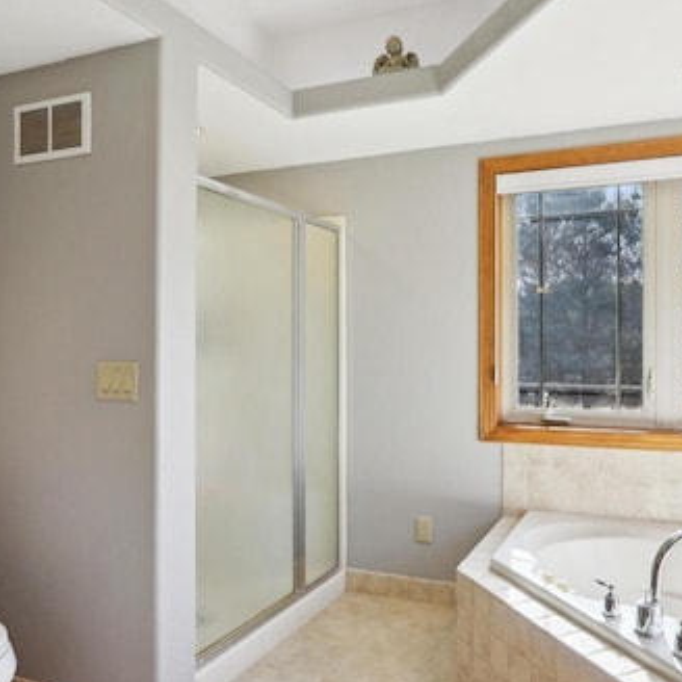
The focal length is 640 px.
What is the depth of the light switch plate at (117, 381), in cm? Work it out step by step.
Edges: (95, 381), (139, 381)
Physical size ~ 13.5 cm
Apparent size = 139 - 95 = 44 px
Depth = focal length * physical size / apparent size = 640 * 13.5 / 44 = 196.4 cm
